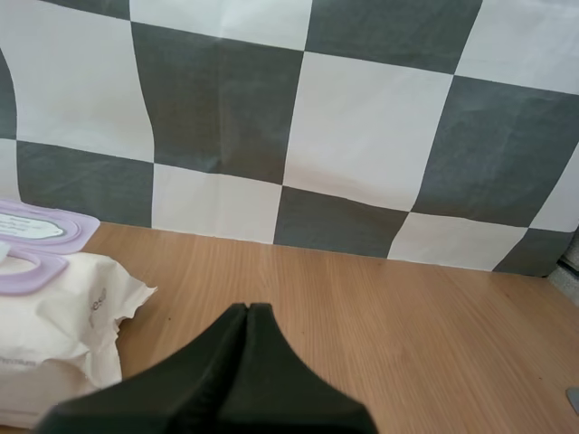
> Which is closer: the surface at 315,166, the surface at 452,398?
The surface at 452,398.
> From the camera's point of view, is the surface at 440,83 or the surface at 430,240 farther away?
The surface at 430,240.
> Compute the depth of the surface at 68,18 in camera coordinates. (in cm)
Approx. 31.9cm.
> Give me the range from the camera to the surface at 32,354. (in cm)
Approx. 18.9cm.
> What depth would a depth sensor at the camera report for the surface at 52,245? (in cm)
Approx. 27.2cm.
